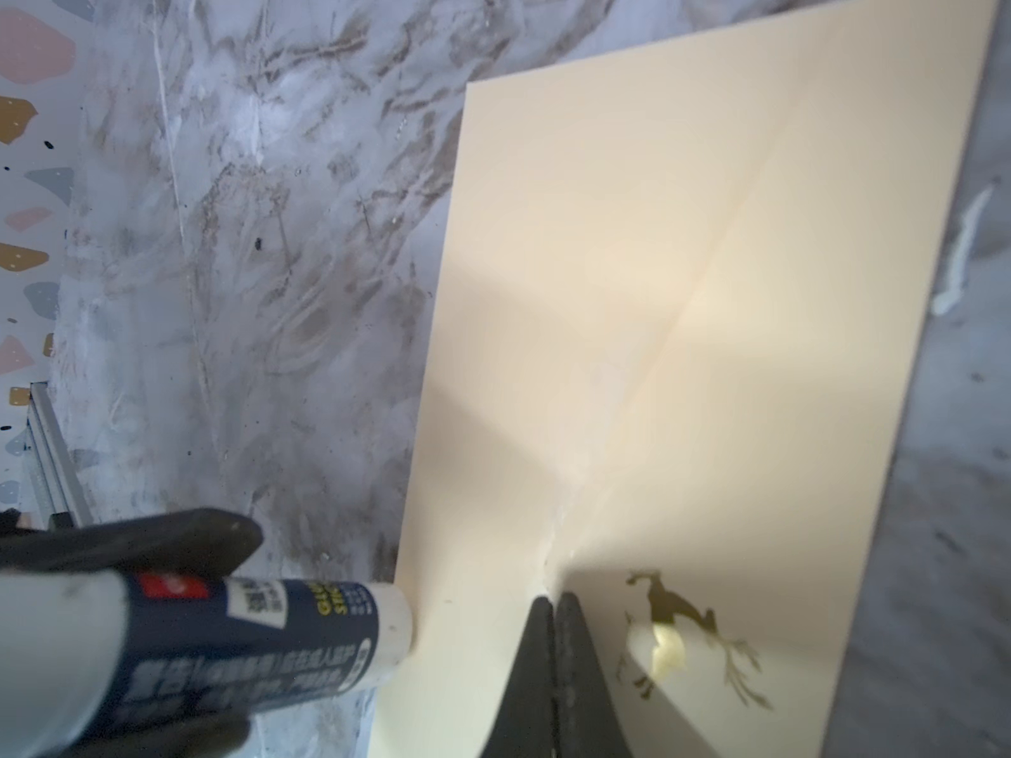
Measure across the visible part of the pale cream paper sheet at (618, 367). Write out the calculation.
Real size ~ 10.8 cm
Edges: (430, 340), (900, 409)
Apparent size = sqrt((900 - 430)**2 + (409 - 340)**2) = 475 px
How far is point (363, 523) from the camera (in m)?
0.14
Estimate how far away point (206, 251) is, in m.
0.22
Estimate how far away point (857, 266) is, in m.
0.07
